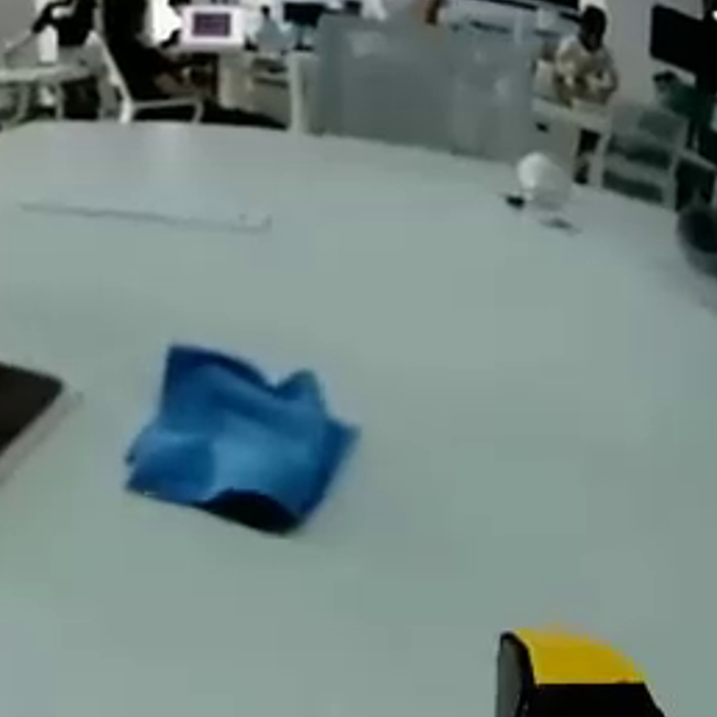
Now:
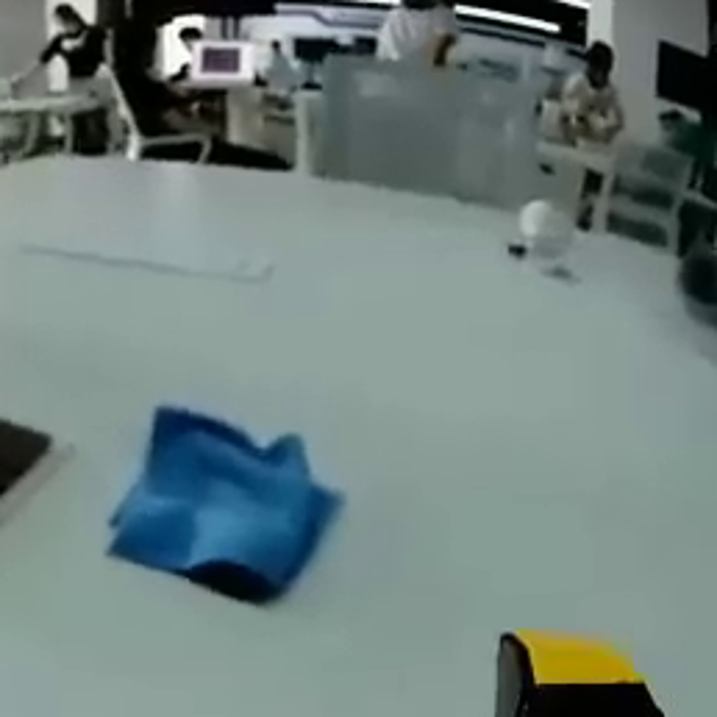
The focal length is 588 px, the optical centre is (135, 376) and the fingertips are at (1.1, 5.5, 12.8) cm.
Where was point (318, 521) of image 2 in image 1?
[335, 453]
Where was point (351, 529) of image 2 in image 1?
[368, 462]
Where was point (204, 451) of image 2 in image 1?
[218, 386]
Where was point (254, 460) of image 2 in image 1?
[267, 395]
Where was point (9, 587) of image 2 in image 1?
[24, 531]
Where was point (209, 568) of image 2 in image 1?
[229, 498]
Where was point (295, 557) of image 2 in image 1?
[314, 487]
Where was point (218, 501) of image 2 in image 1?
[235, 433]
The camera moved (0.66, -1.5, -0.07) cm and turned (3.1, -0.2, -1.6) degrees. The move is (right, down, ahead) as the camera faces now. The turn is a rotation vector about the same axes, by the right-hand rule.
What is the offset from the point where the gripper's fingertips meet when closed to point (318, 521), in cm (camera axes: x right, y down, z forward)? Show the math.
In image 1: (335, 453)
Lens distortion: too large to triangulate
Depth by eye ≈ 27.6 cm
Right of the camera ≈ 9.0 cm
Down from the camera ≈ 7.2 cm
Offset = (right, down, depth) − fingertips = (9.0, 7.2, 27.6) − (1.1, 5.5, 12.8) = (7.9, 1.7, 14.8) cm
If I closed now, would that point be between the fingertips? no
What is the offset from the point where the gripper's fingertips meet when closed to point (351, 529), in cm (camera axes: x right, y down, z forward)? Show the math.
In image 1: (368, 462)
Lens distortion: too large to triangulate
Depth by eye ≈ 27.8 cm
Right of the camera ≈ 11.0 cm
Down from the camera ≈ 7.8 cm
Offset = (right, down, depth) − fingertips = (11.0, 7.8, 27.8) − (1.1, 5.5, 12.8) = (9.9, 2.3, 15.0) cm
If I closed now, would that point be between the fingertips? no
